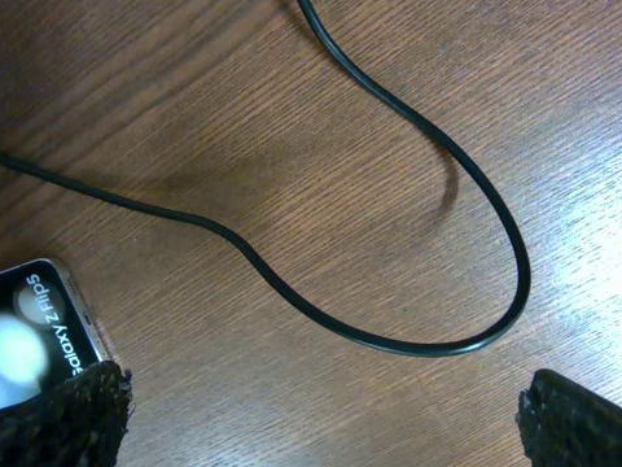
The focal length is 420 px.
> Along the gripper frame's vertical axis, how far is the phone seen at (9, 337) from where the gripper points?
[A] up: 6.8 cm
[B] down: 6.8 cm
B
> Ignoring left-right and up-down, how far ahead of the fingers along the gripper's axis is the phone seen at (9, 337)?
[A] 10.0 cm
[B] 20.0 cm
A
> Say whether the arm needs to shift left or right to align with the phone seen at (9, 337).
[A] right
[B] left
B
